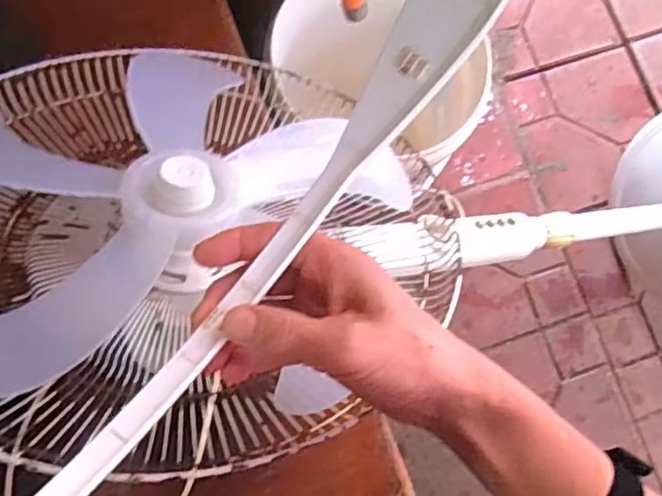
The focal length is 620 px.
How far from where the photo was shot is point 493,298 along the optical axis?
1129mm

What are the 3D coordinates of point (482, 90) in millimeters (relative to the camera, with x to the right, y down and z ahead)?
(207, -214, 830)

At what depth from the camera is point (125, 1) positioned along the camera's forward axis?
678 mm

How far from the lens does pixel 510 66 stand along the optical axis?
120.7 centimetres

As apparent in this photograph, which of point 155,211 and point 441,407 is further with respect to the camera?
point 155,211

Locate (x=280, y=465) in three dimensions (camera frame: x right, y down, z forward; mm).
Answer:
(-49, 212, 608)

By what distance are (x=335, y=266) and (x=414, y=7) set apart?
0.139 metres

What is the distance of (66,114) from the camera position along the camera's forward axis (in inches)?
22.94

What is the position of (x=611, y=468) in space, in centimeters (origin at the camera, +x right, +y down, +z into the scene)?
(14.7, 11.5, 31.9)

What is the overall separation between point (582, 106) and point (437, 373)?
1.055m

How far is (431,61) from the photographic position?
0.317 m

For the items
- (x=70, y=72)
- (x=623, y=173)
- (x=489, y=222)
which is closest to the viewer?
(x=70, y=72)

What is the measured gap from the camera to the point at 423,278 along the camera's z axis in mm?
508

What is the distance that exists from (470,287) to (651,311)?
1.101 feet

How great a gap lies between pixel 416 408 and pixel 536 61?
1.070 metres

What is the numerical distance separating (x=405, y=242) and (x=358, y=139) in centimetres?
22.3

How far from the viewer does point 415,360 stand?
0.302 m

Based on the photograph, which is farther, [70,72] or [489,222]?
[489,222]

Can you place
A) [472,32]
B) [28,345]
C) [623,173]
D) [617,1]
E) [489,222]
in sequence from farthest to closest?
[617,1] > [623,173] > [489,222] > [28,345] > [472,32]

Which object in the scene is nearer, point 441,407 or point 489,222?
point 441,407

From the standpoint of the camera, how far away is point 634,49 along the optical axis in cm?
121.1

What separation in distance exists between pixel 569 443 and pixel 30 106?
0.522 meters

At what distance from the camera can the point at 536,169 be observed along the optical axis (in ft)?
3.872
